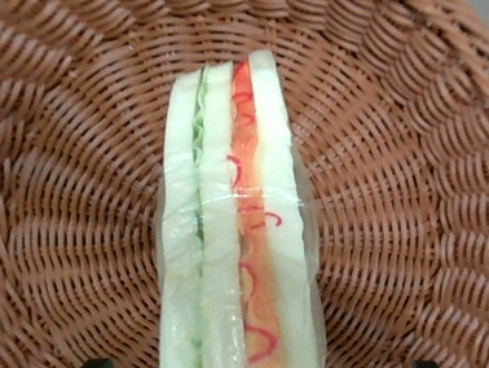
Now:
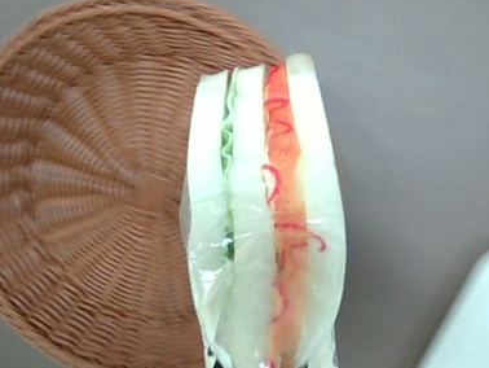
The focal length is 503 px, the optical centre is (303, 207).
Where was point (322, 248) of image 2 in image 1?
moved
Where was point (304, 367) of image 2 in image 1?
moved
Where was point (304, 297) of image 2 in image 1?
moved
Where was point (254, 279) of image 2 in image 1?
moved
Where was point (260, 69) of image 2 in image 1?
moved
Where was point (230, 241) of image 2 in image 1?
moved
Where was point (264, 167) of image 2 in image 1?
moved
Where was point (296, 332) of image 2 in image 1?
moved
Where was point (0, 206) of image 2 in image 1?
out of view
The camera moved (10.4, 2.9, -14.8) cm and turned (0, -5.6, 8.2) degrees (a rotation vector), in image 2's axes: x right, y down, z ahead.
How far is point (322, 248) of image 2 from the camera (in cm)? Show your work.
Match in image 1: it moved, so can't triangulate
Depth ~ 14.1 cm
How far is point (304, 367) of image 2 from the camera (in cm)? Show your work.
Match in image 1: it moved, so can't triangulate
Depth ~ 13.5 cm
